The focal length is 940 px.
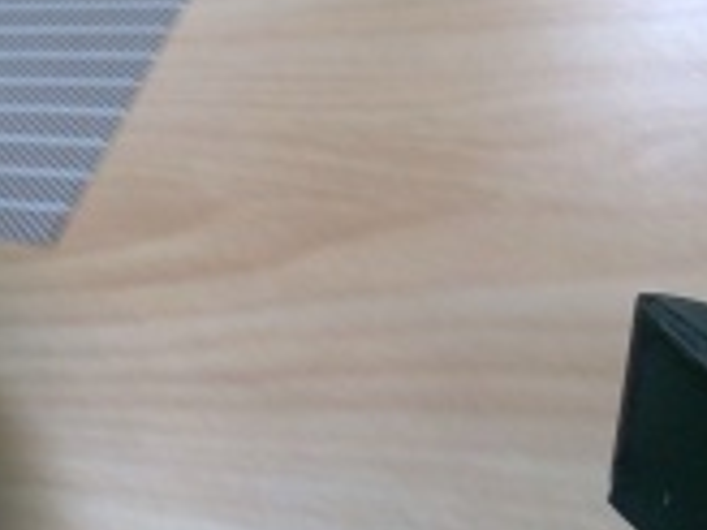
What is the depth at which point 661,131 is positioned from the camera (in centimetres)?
23.3

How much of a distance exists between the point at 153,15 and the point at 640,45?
0.477 feet

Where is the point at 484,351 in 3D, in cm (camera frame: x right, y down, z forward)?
(2.7, 1.8, 20.2)

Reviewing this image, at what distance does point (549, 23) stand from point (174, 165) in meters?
0.108

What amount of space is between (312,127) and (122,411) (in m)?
0.094

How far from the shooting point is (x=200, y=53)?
0.281m

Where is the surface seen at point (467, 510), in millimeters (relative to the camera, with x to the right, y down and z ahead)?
(21, 46, 180)

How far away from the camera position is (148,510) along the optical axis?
7.39 inches

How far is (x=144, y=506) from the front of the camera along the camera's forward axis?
18.9 cm

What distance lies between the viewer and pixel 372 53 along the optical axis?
10.56 inches

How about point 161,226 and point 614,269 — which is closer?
point 614,269

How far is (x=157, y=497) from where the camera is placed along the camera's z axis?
0.621ft

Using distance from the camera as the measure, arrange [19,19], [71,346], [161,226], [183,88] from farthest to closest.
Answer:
[19,19] → [183,88] → [161,226] → [71,346]

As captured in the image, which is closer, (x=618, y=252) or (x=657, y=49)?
(x=618, y=252)

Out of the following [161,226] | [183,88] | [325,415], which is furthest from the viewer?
[183,88]

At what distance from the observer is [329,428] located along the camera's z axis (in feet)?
0.638

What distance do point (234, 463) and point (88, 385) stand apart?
0.139ft

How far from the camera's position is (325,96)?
260 mm

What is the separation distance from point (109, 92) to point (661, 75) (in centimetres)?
15.1

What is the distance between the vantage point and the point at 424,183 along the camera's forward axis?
23.4cm

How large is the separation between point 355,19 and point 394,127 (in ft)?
0.161

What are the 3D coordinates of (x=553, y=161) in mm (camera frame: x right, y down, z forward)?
(46, -24, 232)

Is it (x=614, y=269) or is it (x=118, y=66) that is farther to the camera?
(x=118, y=66)
